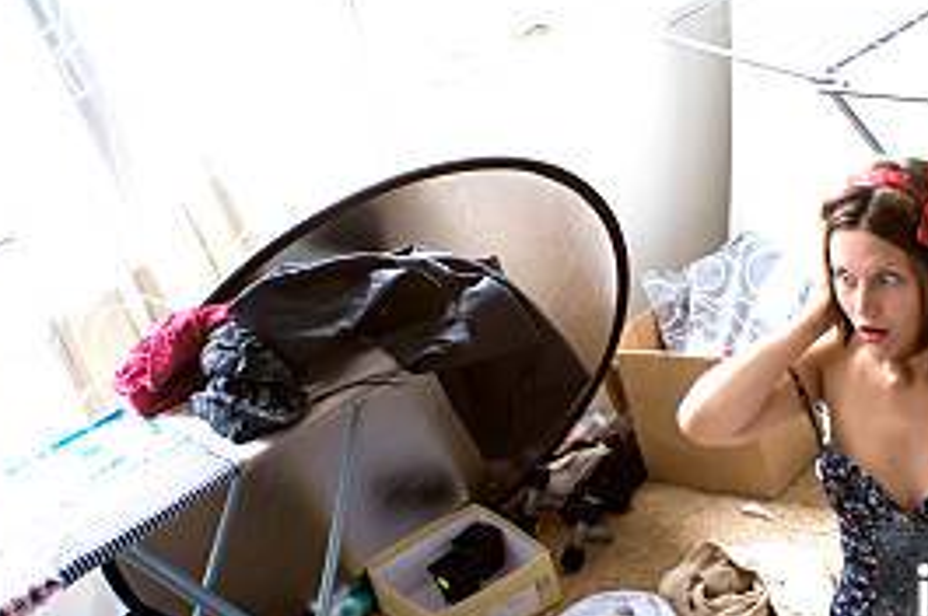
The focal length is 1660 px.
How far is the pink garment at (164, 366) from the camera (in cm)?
207.8
